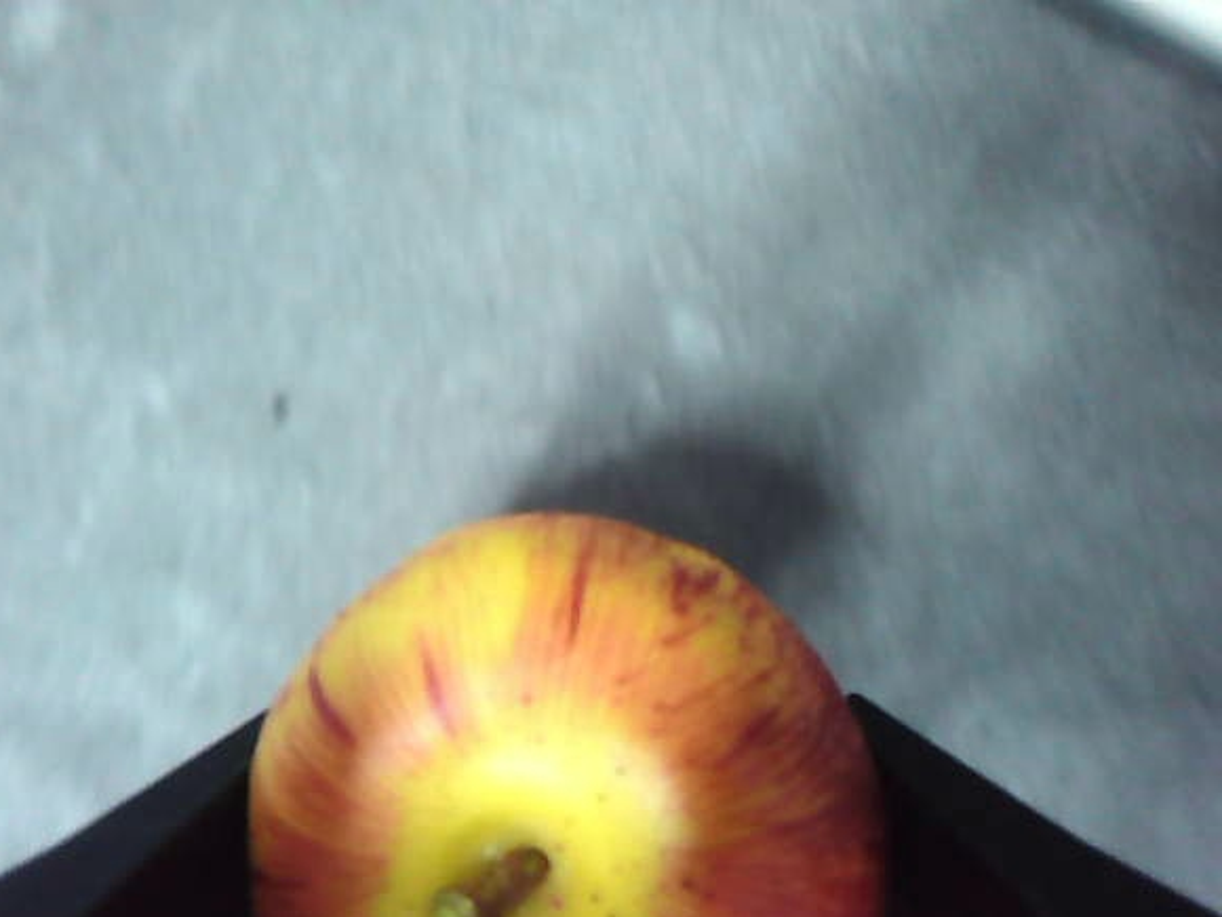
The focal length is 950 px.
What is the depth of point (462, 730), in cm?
8.4
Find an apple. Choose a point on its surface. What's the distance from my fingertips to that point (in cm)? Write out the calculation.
Where the fingertips would meet: pixel (572, 731), depth ≈ 12.3 cm
Apple: pixel (559, 783), depth ≈ 8.3 cm
Forward = object depth - fingertip depth = 8.3 - 12.3 = -4.0 cm
Right of the fingertips ≈ -0.1 cm
Down from the fingertips ≈ -0.5 cm
Distance = √(forward² + right² + down²) = √((-4.0)² + (-0.1)² + (-0.5)²) = 4.0 cm
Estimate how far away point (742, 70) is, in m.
0.148
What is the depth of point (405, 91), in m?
0.155
